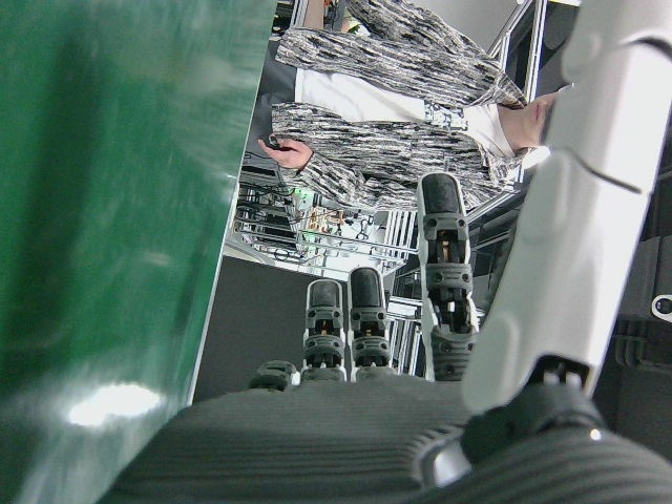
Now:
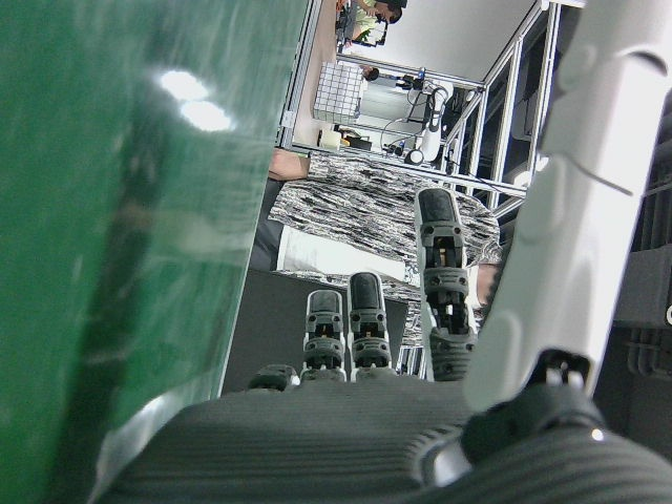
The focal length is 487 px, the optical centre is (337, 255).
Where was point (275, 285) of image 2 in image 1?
[258, 273]
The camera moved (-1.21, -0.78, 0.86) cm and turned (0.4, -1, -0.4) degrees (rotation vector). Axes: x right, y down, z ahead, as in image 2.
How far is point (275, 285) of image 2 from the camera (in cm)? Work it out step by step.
In image 1: (258, 273)
Lens distortion: small
Corrected for the turn = (258, 273) rotated by (-0.4, 1, 0.4) degrees = (267, 276)
Disparity in y = 276 − 285 = -9 px, too small to triangulate
Depth ≈ 56.0 cm
